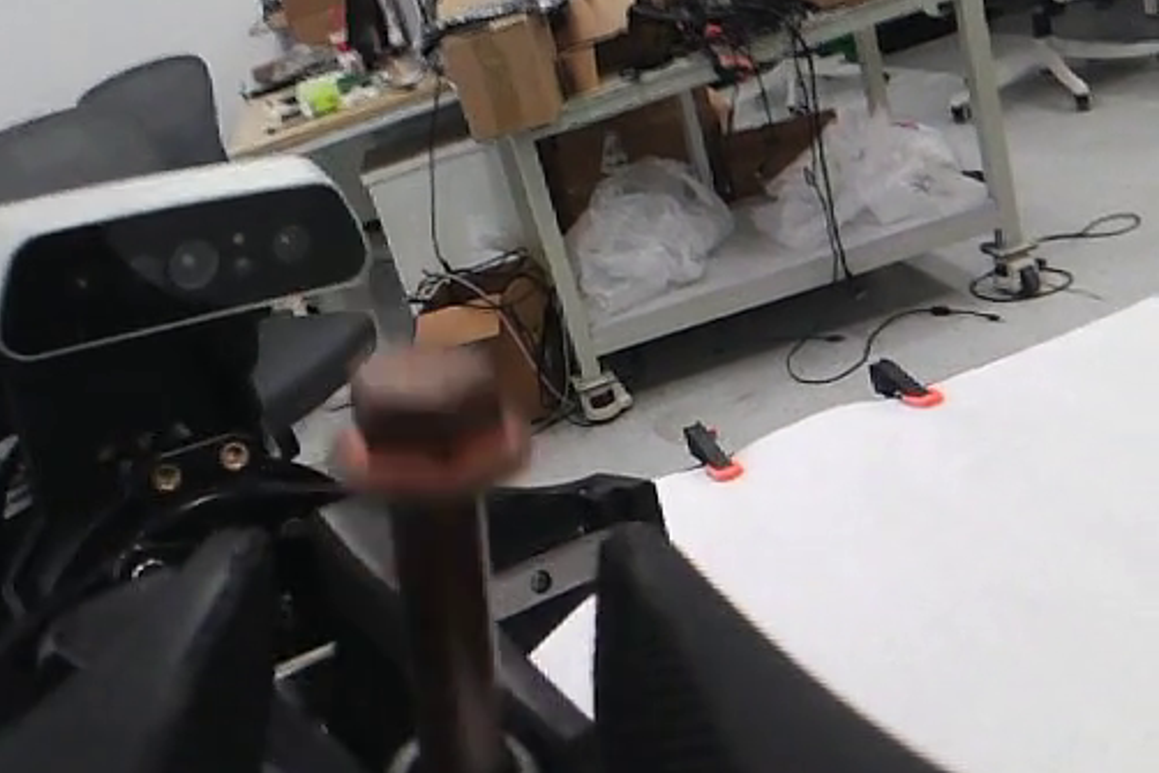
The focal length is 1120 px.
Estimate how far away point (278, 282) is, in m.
0.186
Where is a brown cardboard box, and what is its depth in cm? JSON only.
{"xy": [499, 65], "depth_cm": 207.7}
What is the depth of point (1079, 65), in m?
3.238
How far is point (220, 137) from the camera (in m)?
3.334
